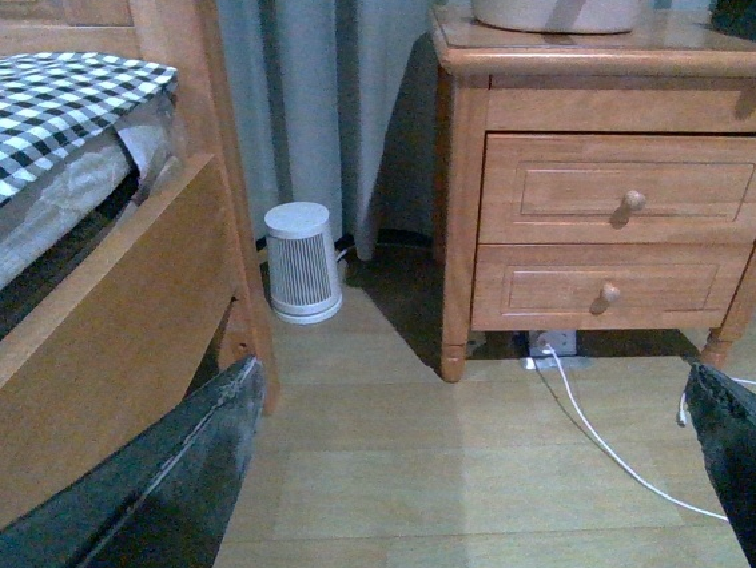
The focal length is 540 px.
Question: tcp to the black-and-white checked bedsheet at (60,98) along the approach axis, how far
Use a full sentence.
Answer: Ignoring sideways offset, the black-and-white checked bedsheet at (60,98) is ahead of the fingertips along the gripper's pointing direction by 32.7 centimetres.

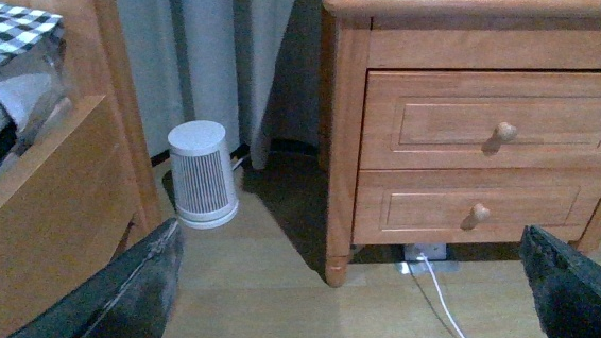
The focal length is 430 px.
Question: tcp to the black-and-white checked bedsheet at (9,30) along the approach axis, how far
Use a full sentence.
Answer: Ignoring sideways offset, the black-and-white checked bedsheet at (9,30) is ahead of the fingertips along the gripper's pointing direction by 32.5 centimetres.

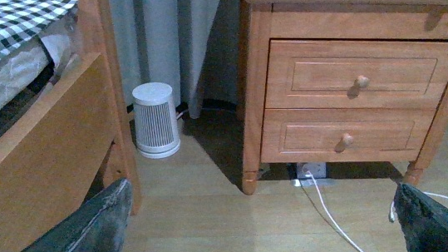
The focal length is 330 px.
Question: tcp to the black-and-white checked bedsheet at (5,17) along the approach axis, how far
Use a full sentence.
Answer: Ignoring sideways offset, the black-and-white checked bedsheet at (5,17) is ahead of the fingertips along the gripper's pointing direction by 31.9 centimetres.

